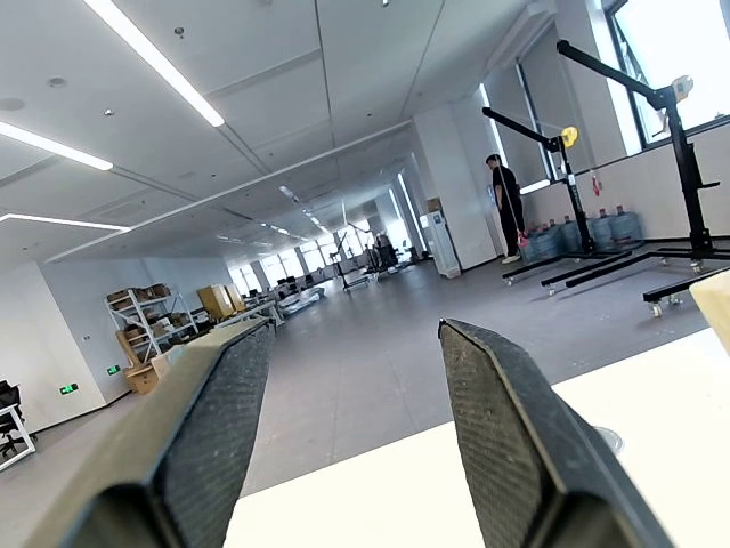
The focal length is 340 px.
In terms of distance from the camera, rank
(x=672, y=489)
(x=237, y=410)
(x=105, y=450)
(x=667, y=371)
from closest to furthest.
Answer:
(x=105, y=450) → (x=237, y=410) → (x=672, y=489) → (x=667, y=371)

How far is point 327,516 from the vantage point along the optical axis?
16.29 inches

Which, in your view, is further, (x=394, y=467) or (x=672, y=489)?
(x=394, y=467)

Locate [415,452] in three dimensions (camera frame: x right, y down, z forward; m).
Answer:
(0.069, 0.208, 0.469)

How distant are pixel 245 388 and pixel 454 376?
0.171 ft

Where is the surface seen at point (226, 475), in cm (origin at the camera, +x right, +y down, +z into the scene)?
(-2.8, 3.5, 7.0)

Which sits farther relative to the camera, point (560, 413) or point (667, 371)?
point (667, 371)

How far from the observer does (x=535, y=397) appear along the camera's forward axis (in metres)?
0.061

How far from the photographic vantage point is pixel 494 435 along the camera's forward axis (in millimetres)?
67

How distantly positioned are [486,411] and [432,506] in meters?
0.366

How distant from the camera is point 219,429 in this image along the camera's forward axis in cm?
6.7

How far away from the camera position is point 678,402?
38.5 cm

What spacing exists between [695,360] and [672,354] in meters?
0.028

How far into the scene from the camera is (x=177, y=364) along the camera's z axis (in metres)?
0.067

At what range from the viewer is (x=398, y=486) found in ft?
1.374

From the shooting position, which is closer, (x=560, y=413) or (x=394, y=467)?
(x=560, y=413)

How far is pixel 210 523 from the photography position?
6.4cm

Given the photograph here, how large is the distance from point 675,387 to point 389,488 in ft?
1.181

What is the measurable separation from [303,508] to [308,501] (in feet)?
0.036

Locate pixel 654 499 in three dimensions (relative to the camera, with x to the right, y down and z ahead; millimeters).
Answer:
(244, 169, 290)

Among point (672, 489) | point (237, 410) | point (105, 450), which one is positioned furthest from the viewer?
point (672, 489)

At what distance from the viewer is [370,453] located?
1.654ft
